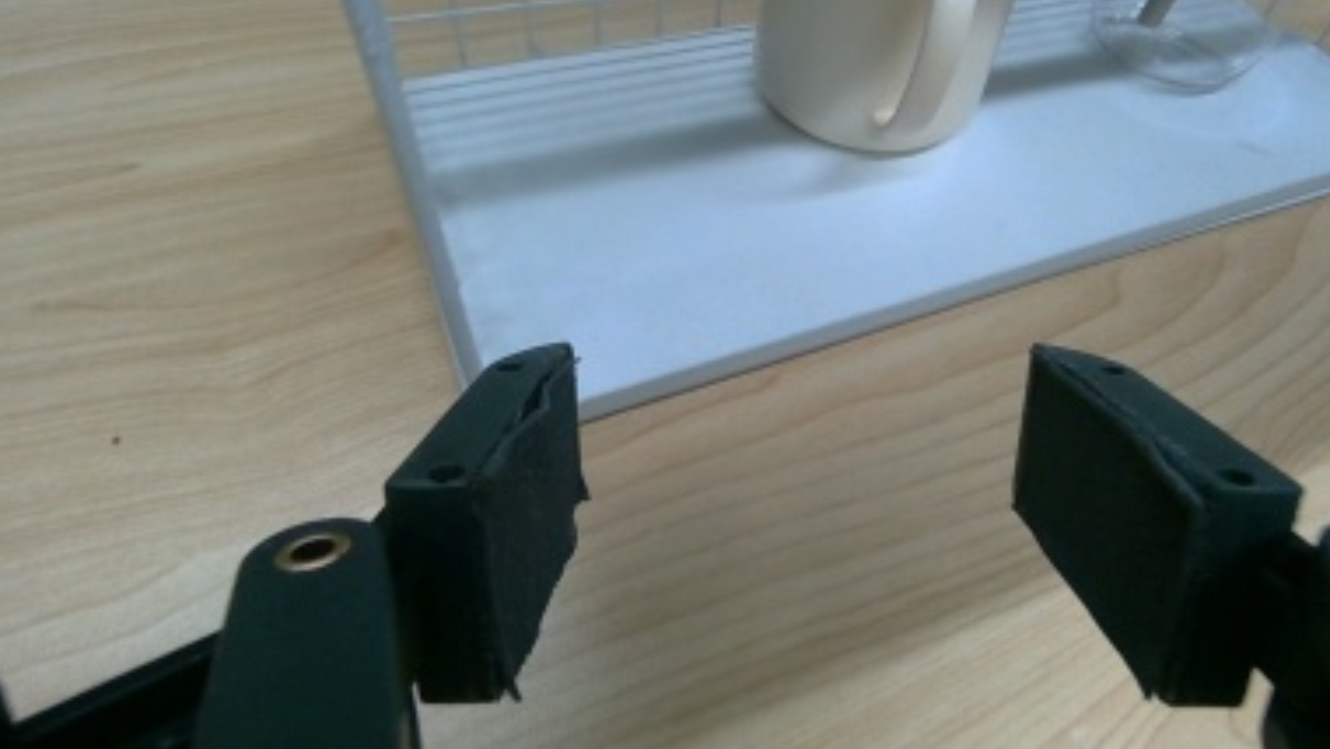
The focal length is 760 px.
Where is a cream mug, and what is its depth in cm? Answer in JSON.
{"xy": [887, 5], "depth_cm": 21.9}
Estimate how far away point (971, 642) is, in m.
0.185
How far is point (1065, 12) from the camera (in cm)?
34.2
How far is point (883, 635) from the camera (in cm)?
18.4
